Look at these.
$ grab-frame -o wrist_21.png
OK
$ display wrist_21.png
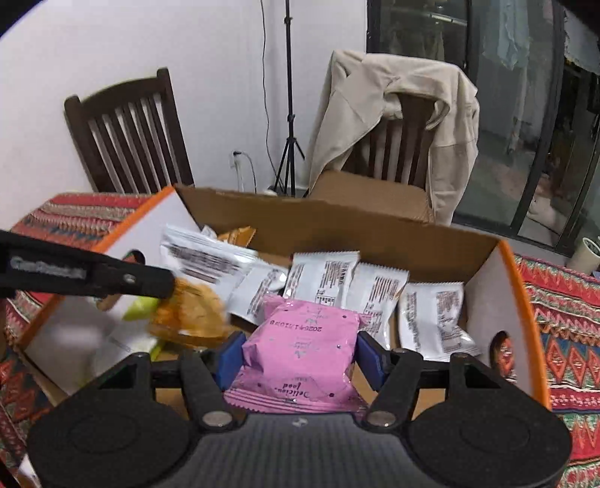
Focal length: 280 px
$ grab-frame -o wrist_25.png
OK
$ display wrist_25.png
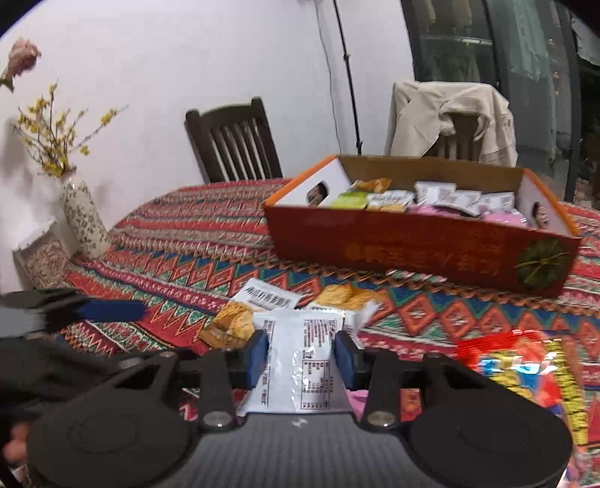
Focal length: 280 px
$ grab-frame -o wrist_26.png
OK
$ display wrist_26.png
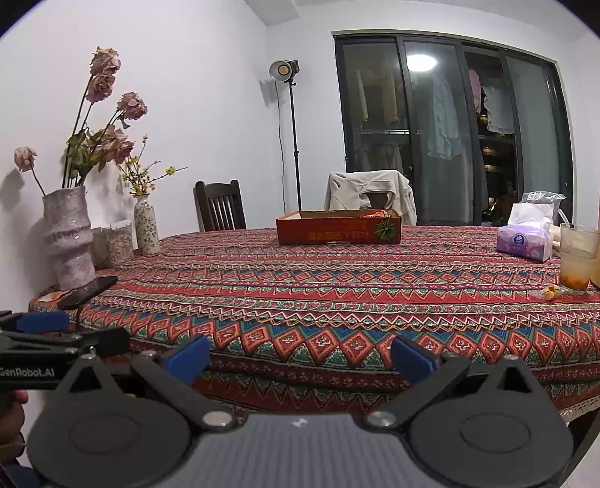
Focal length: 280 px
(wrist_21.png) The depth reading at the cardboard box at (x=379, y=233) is 0.23 m.
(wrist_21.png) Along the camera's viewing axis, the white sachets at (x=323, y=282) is 0.22 m out.
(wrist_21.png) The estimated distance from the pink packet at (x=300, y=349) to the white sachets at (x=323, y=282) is 0.10 m.
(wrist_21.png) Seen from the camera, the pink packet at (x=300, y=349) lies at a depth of 0.13 m.
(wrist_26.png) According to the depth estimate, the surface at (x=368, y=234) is 0.68 m from the camera.
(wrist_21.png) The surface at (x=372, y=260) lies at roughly 0.24 m from the camera.
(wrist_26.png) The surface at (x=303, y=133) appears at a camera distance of 2.03 m.
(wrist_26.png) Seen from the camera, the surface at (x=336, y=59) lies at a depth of 1.88 m.
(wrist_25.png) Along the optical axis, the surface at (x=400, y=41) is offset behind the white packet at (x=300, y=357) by 1.03 m.
